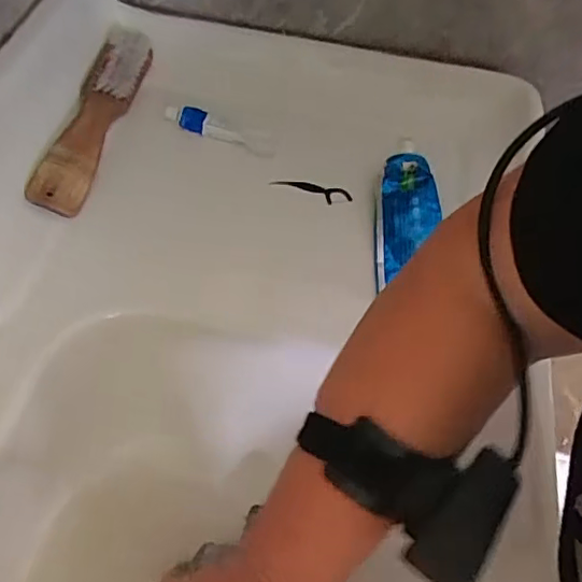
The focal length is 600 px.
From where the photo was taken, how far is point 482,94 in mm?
570

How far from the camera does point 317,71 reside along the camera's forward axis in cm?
56.1

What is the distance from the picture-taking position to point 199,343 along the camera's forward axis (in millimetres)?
463

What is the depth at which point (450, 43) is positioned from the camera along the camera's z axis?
58.6 centimetres

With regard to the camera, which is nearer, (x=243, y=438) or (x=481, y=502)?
(x=481, y=502)

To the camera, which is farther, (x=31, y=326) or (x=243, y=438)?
(x=243, y=438)

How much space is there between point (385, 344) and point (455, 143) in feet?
1.001

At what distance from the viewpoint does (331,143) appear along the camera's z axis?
0.553 meters

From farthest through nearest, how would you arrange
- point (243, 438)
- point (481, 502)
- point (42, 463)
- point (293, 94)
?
point (293, 94) > point (243, 438) > point (42, 463) > point (481, 502)

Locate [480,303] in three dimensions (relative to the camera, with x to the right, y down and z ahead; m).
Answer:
(0.093, 0.006, 0.302)

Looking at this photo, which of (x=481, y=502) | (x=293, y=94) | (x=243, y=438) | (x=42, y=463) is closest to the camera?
(x=481, y=502)

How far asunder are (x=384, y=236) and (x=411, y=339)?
209 millimetres

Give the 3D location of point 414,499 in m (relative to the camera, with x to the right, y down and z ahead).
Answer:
(0.061, 0.104, 0.304)

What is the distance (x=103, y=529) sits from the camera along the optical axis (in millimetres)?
447

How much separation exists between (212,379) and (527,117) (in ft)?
1.192

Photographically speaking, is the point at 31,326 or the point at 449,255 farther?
the point at 31,326

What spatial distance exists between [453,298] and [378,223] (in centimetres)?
21.3

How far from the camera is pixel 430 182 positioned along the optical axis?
1.727ft

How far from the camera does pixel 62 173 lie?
1.575 ft

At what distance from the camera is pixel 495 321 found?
11.79 inches

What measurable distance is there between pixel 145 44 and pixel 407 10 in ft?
0.794

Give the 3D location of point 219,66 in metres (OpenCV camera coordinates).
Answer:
(-0.066, -0.208, 0.561)

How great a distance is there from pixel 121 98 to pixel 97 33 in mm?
85
